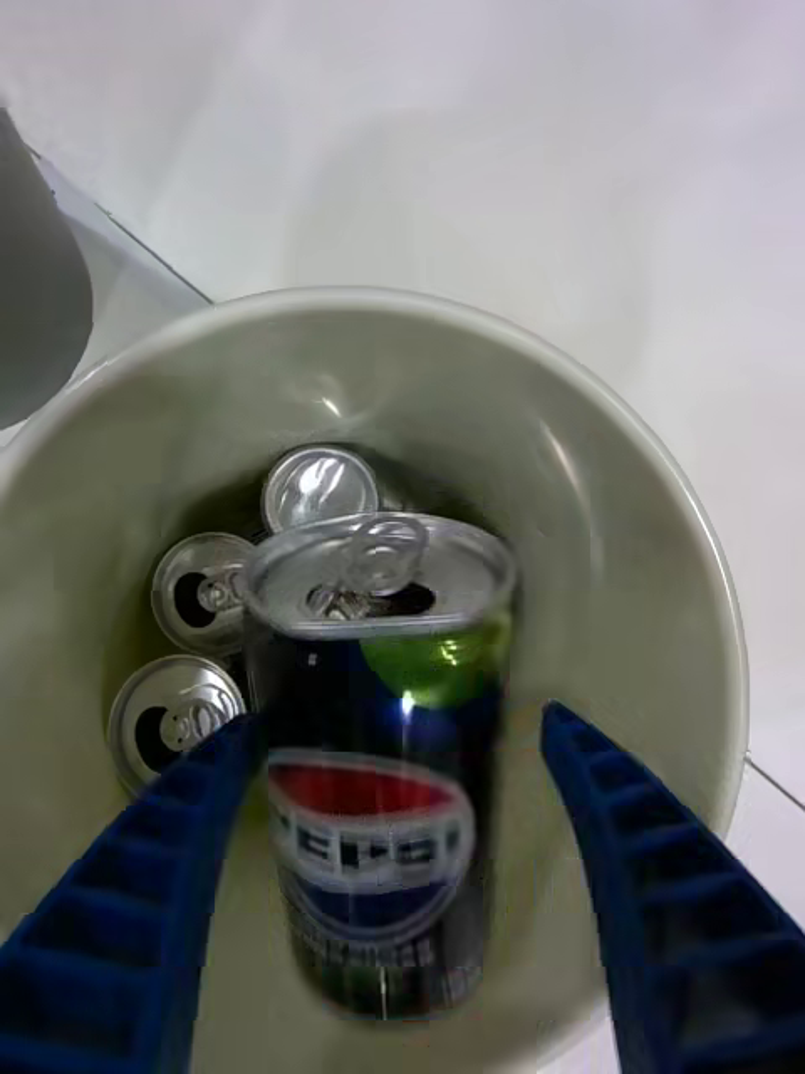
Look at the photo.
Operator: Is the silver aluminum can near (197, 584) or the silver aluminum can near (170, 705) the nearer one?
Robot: the silver aluminum can near (170, 705)
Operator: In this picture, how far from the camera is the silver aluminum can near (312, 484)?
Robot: 11.2 inches
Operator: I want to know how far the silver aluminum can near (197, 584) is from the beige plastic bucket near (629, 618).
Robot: 6.7 inches
